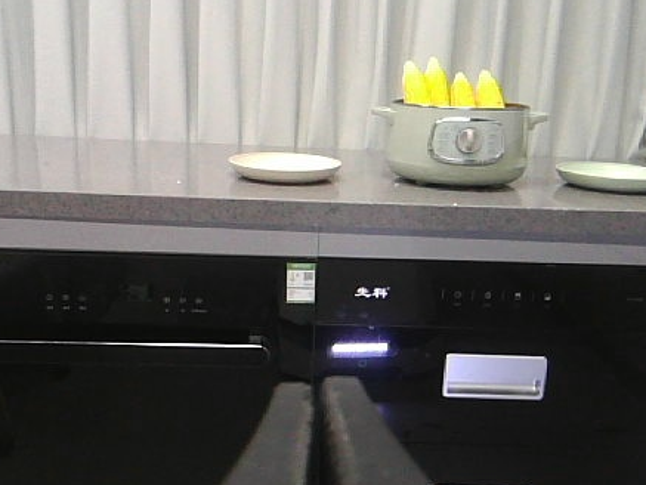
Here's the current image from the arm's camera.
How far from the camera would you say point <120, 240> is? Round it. The camera is 1.1 meters from point <120, 240>.
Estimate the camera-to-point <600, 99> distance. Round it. About 1.7 meters.
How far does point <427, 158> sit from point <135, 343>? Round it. Roughly 0.6 meters in a straight line.
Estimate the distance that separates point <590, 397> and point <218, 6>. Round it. approx 1.1 meters
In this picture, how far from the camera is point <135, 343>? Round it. Roughly 1.1 meters from the viewpoint.
